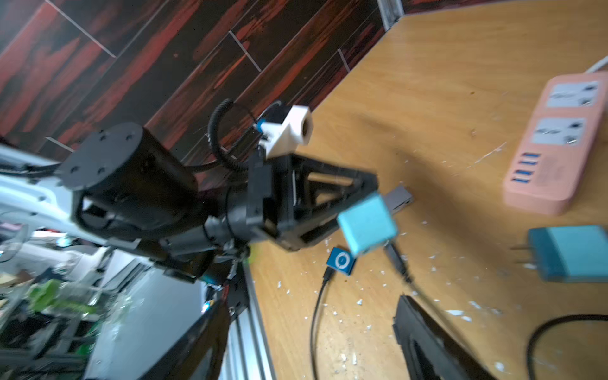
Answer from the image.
In the image from the wrist camera, what shift lines the gripper up on the teal cube charger located at (366, 223)?
A: right by 1.6 inches, up by 0.1 inches B: left by 1.6 inches, up by 0.1 inches
-> A
From the fingertips, how far forward (along the gripper axis) is the black USB plug located at (395, 259)?
A: 2.8 inches B: 12.8 inches C: 1.3 inches D: 5.9 inches
-> D
What's the lateral misalignment of the pink power strip located at (556, 145) relative to the jaws?
A: right by 10.0 inches B: left by 10.0 inches
-> A
How much should the hand move up or down, in its own frame, to line up with the pink power strip located at (556, 145)?
A: up by 1.1 inches B: down by 1.1 inches
-> A
Quick one: is the black USB plug located at (395, 259) leftward of the tool tip?
A: No B: Yes
-> A
The teal cube charger located at (366, 223): how far in front of the fingers, along the direction the hand points?
A: 2.3 inches B: 4.7 inches
-> A
remaining end effector advance to the pink power strip located at (556, 145)?
A: 6.0 inches B: 19.3 inches C: 10.8 inches D: 34.5 inches
-> A
